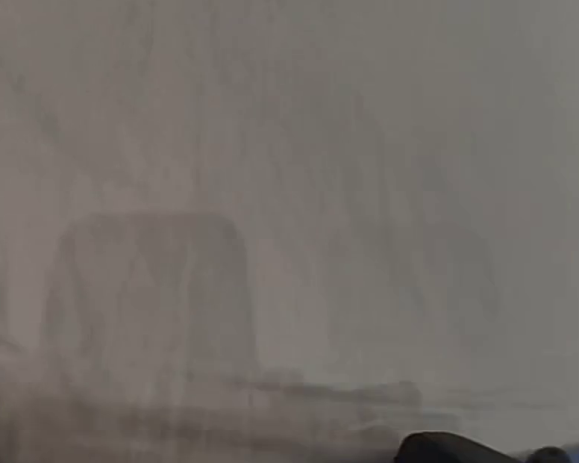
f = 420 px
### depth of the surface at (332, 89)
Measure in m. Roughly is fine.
Roughly 0.13 metres

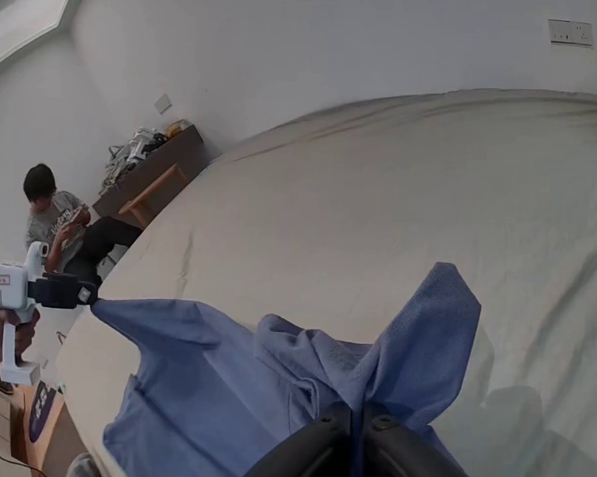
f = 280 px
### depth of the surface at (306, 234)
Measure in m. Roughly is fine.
Roughly 0.54 metres

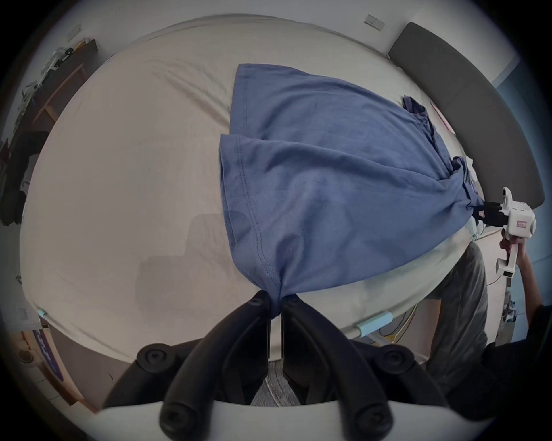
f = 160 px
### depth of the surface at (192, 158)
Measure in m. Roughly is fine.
Roughly 0.16 metres

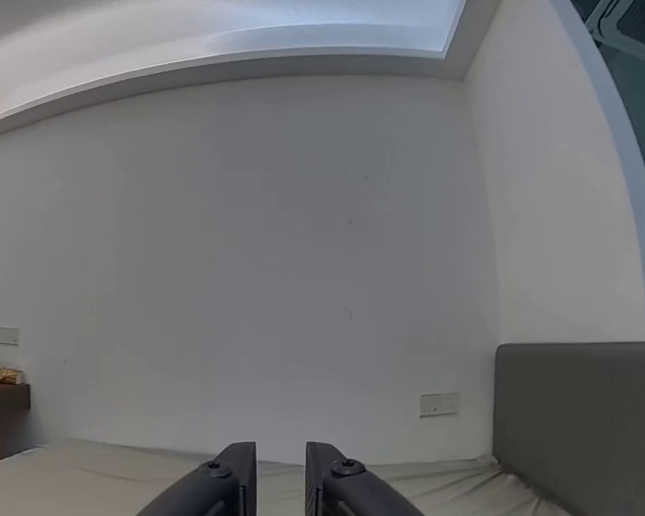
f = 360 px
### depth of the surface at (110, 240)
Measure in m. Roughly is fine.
Roughly 1.57 metres

